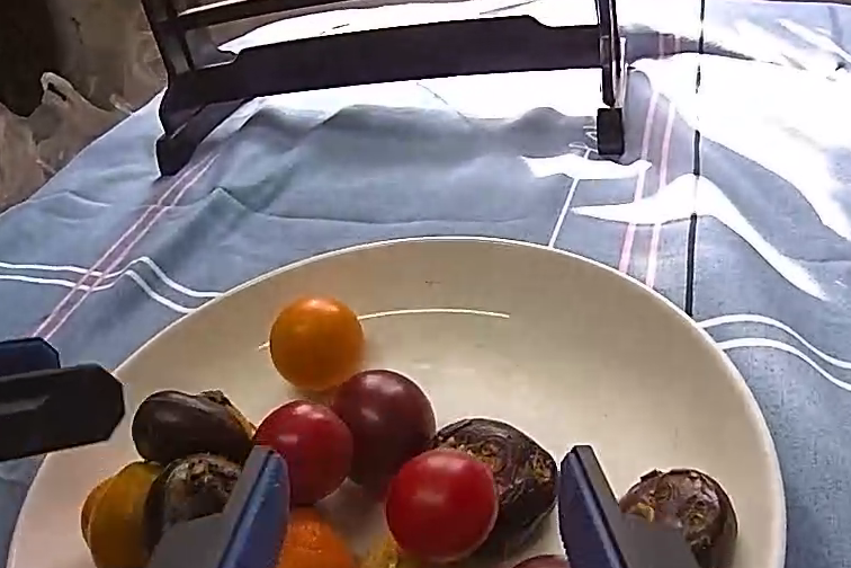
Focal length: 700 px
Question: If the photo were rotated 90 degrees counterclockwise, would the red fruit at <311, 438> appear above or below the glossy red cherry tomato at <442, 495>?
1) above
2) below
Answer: 2

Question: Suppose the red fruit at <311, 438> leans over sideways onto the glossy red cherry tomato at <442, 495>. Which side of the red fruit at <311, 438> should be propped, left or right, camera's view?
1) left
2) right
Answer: 2

